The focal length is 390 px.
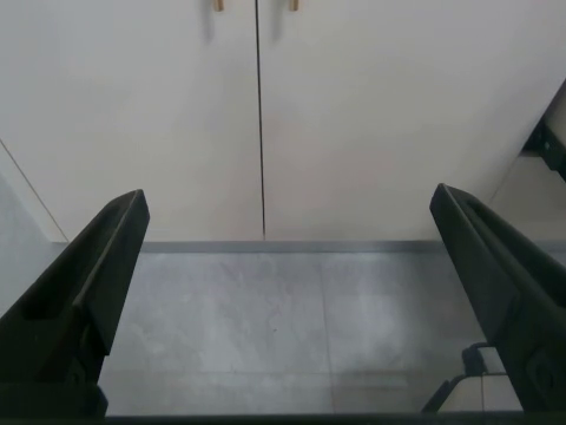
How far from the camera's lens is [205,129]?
0.553m

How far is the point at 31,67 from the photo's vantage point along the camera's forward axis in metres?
0.463

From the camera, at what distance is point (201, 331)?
76.3 cm

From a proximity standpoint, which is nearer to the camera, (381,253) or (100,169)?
(100,169)

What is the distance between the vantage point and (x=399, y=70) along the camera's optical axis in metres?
0.500

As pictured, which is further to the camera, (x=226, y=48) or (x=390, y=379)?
(x=390, y=379)

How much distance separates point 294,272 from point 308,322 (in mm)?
122

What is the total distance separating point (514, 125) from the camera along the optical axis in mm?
581

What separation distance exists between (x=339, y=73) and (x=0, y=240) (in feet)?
1.884

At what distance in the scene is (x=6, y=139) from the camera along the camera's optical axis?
541 mm

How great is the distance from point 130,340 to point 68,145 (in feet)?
1.303

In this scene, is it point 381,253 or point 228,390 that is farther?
point 381,253

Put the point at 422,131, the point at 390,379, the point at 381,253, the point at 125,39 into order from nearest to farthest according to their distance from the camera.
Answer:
the point at 125,39 < the point at 422,131 < the point at 390,379 < the point at 381,253

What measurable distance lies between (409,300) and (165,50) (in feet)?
2.213

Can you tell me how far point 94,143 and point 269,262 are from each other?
45.9 centimetres

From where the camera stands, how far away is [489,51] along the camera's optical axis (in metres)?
0.488

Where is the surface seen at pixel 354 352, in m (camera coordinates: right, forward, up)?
(0.139, 0.752, -0.274)

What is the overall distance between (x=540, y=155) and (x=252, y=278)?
0.576m

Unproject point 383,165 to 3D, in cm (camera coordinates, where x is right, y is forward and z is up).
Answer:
(16.2, 63.0, 7.5)

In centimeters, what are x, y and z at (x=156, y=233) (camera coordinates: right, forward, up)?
(-24.6, 72.9, -4.0)

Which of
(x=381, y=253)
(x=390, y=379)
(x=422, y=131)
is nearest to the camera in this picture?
(x=422, y=131)

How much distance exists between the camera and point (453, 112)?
55.6 centimetres

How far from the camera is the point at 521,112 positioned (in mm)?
563
